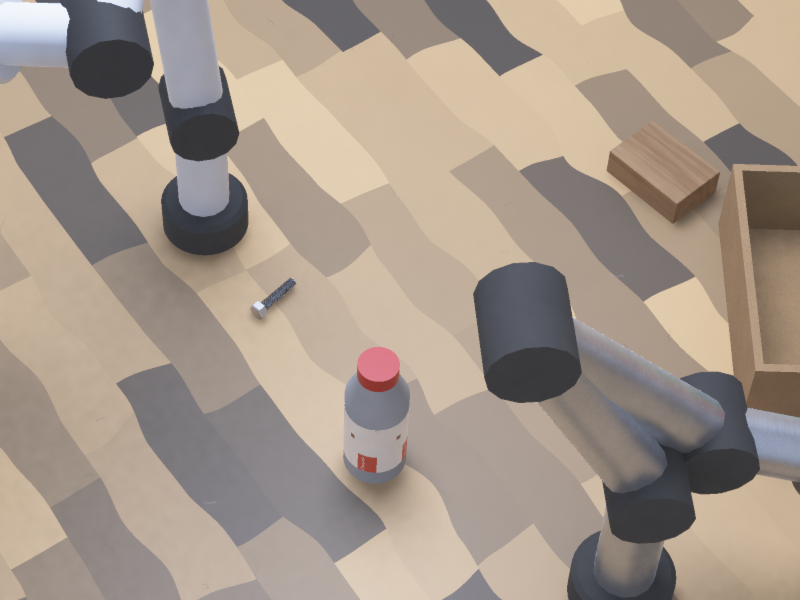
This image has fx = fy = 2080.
Find the distance between the bottle near <376, 417> and the camera. [m]
About 1.48 meters.
Between the bottle near <376, 417> and the block near <663, 171>, how far is it in m?
About 0.38 meters.
Say the depth of the bolt near <271, 299>. [m]
About 1.63 meters.
I'd like the distance from the camera to the block near <663, 171>. [m]
About 1.70 meters.
Please estimate how far pixel <578, 349> lies from the bolt near <271, 299>. [m]
About 0.45 meters.
Please compute the straight-line distance between pixel <152, 214> and pixel <738, 193>. [m]
About 0.47 meters.
